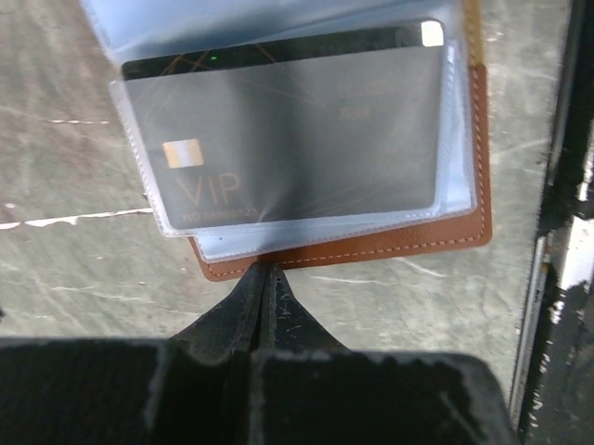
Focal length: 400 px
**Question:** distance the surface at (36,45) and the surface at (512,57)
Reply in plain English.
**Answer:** About 5.6 inches.

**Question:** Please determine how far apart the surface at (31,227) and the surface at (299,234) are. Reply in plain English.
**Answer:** It's about 4.4 inches.

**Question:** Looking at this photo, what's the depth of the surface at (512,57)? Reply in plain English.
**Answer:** Roughly 4.5 inches from the viewpoint.

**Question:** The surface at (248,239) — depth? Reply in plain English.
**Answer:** It's 5.4 inches away.

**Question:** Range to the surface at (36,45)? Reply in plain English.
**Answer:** Estimated at 4.8 inches.

